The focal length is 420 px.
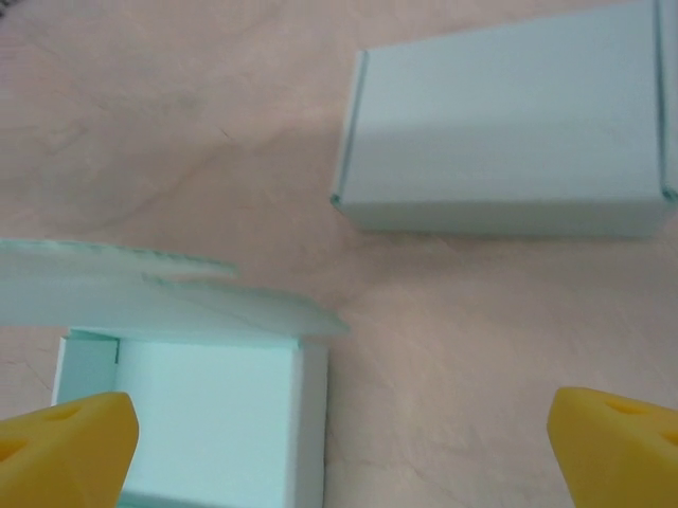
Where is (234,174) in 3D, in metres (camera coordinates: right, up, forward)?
(-0.076, 0.063, 0.320)

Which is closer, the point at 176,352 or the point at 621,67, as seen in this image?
the point at 621,67

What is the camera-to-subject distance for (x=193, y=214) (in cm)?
32.5

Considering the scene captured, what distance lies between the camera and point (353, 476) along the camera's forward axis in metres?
0.216

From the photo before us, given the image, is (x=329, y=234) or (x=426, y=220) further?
(x=329, y=234)

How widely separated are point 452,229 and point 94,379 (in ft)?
0.784

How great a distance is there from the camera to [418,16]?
29.4 centimetres

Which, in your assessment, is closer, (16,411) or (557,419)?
(557,419)

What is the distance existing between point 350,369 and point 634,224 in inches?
6.14

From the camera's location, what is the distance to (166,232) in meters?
0.331

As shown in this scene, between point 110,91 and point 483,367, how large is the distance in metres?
0.446

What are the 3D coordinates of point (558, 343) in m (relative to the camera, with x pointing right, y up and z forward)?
(0.107, -0.042, 0.197)

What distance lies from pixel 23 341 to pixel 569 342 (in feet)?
1.376

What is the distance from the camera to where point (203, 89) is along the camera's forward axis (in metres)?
0.369

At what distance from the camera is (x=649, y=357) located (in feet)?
0.594

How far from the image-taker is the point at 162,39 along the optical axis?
423 mm

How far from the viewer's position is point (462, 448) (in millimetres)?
200

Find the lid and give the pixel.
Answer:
[159,292]
